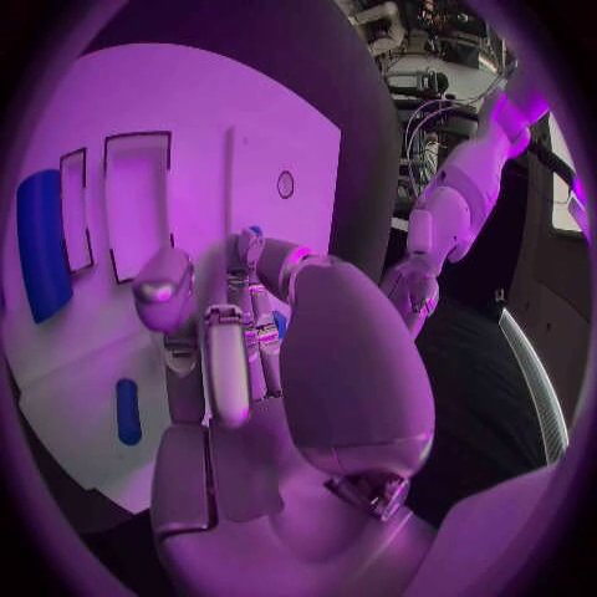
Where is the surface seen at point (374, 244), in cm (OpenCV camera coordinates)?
(21.4, -11.5, 41.3)

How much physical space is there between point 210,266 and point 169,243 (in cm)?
4.2

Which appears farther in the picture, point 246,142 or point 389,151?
point 389,151

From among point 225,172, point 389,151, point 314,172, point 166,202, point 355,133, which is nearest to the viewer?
point 166,202

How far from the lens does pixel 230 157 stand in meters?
0.10

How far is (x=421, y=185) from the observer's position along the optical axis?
3.365 ft

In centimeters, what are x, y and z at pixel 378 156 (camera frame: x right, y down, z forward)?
(19.1, -26.1, 30.5)

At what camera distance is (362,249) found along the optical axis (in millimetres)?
355

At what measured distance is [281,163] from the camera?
0.14 metres

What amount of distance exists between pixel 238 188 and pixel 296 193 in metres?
0.07

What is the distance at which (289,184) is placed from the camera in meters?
0.15

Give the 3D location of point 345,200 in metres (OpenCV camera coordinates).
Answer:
(0.081, -0.127, 0.249)

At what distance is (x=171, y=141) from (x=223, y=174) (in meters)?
0.05

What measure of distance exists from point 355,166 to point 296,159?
0.15 m

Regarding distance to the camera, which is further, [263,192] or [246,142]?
[263,192]

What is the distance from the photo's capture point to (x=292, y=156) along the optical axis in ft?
0.48

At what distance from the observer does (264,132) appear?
117 millimetres

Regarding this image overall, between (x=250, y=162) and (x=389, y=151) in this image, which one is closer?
(x=250, y=162)

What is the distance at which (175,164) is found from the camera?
0.263ft

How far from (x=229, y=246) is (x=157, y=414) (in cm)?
14.5

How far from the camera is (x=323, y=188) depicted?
19.6 centimetres

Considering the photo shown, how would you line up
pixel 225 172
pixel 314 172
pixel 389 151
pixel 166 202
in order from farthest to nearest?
1. pixel 389 151
2. pixel 314 172
3. pixel 225 172
4. pixel 166 202
